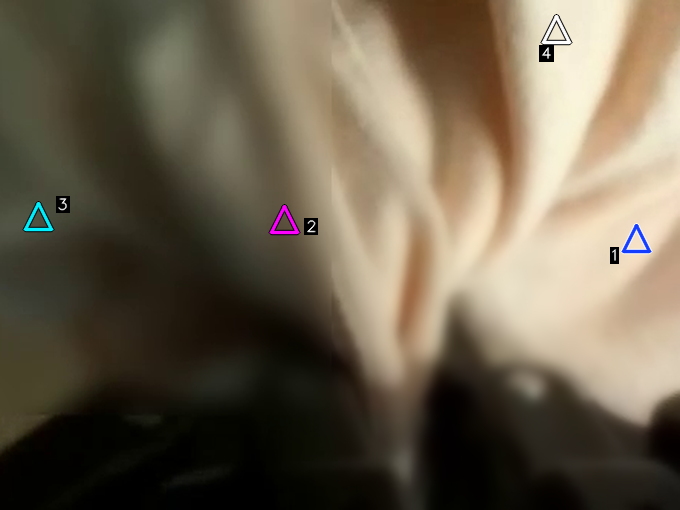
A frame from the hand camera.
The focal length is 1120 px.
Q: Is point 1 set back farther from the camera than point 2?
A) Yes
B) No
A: A
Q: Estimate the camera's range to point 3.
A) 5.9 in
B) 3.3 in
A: A
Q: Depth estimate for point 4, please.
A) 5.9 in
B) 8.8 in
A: A
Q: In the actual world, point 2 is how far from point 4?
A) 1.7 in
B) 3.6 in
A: A
